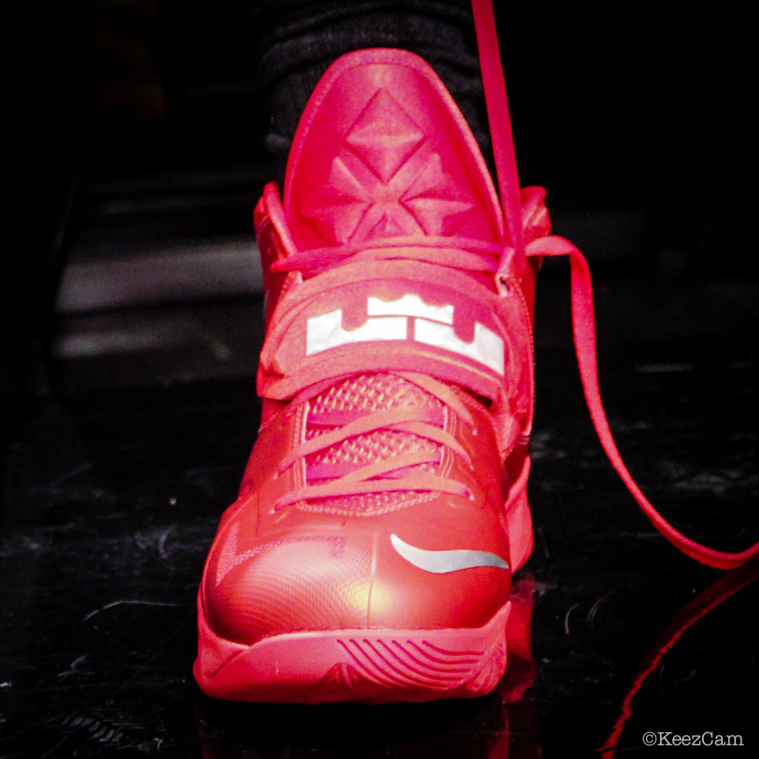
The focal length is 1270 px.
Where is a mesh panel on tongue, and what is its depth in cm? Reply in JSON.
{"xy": [373, 441], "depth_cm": 50.6}
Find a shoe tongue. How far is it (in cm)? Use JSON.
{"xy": [386, 157], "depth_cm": 55.3}
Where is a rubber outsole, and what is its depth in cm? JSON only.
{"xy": [356, 666], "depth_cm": 42.8}
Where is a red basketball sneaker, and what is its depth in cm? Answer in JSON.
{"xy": [377, 413], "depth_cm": 50.7}
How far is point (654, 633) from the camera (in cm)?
49.6
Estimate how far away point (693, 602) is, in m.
0.52
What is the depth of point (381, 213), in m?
0.55
